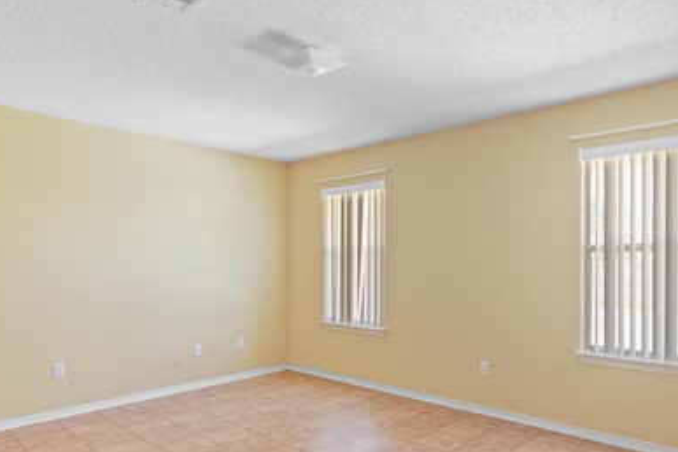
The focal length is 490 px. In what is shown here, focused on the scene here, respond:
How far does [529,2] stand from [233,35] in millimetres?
1529

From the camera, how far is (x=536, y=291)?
12.4 feet

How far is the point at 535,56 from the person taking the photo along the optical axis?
2.90 m

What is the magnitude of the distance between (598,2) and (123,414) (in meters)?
4.55

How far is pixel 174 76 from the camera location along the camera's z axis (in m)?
3.35

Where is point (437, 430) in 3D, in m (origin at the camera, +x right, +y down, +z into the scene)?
(0.78, 1.61, 3.69)

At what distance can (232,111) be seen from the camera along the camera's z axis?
4083mm

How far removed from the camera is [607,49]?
277 cm

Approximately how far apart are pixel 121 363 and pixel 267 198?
7.81ft

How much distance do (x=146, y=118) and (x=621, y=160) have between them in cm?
381

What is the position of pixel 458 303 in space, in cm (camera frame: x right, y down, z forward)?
(109, 72, 431)

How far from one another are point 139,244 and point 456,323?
3.09 m

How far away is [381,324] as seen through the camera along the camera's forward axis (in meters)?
4.98

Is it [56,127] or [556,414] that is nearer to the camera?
[556,414]

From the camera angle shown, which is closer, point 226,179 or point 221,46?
point 221,46

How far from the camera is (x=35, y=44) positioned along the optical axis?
9.58 feet

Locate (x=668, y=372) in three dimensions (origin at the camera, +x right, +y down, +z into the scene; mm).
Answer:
(2203, 979, 3050)

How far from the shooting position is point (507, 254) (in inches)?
157

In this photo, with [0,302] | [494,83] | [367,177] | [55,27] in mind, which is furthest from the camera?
[367,177]

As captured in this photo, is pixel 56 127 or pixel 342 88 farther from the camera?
pixel 56 127

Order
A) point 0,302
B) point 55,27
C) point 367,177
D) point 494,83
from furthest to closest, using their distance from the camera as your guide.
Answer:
1. point 367,177
2. point 0,302
3. point 494,83
4. point 55,27

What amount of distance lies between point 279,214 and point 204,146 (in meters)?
1.22

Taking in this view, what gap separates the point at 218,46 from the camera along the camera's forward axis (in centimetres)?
288
